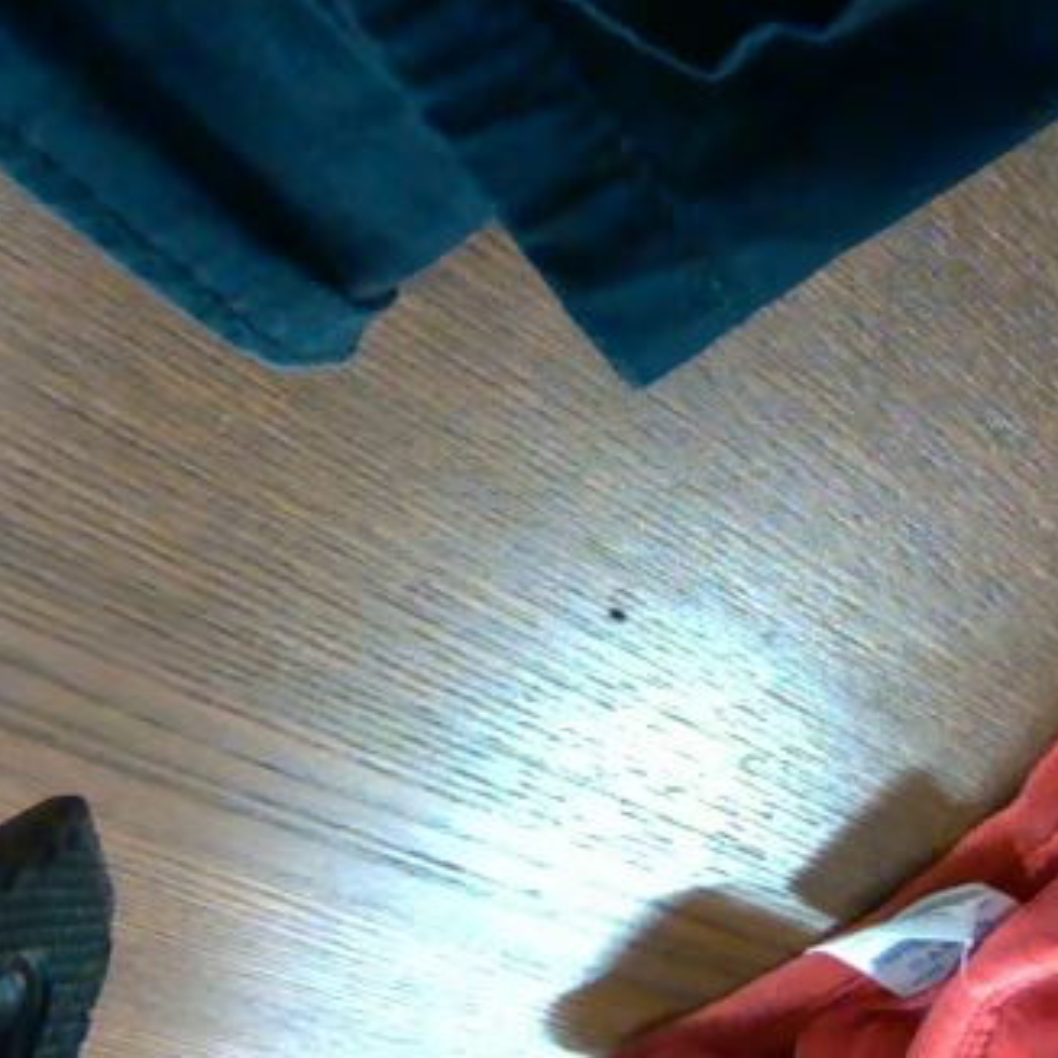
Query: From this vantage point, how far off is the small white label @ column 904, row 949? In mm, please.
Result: 203 mm
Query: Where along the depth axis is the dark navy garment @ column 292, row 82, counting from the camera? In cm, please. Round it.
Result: 9 cm
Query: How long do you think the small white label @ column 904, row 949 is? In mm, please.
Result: 33 mm
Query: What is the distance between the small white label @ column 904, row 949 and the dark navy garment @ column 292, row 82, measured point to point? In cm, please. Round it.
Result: 19 cm
